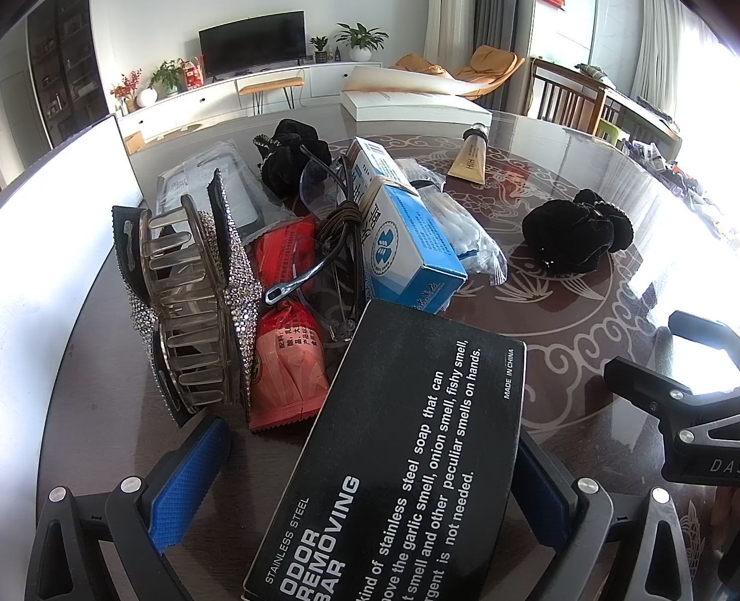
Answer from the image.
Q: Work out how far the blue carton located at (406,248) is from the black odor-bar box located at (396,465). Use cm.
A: 7.5 centimetres
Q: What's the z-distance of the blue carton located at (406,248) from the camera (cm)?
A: 11.4 centimetres
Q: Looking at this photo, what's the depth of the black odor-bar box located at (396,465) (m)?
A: 0.070 metres
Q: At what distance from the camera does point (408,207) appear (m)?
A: 0.131 metres
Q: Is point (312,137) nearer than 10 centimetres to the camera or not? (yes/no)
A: no
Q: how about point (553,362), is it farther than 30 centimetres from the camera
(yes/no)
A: no
